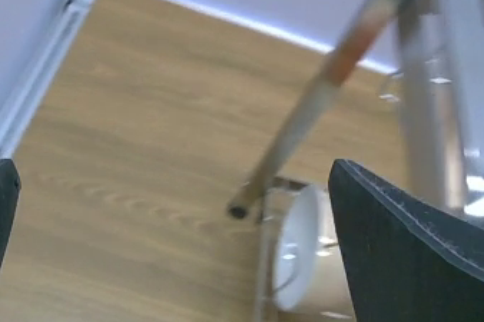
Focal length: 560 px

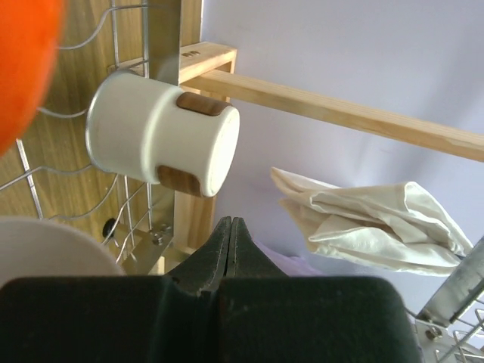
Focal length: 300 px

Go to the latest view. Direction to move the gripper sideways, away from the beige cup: right.
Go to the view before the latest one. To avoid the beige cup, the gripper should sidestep left.
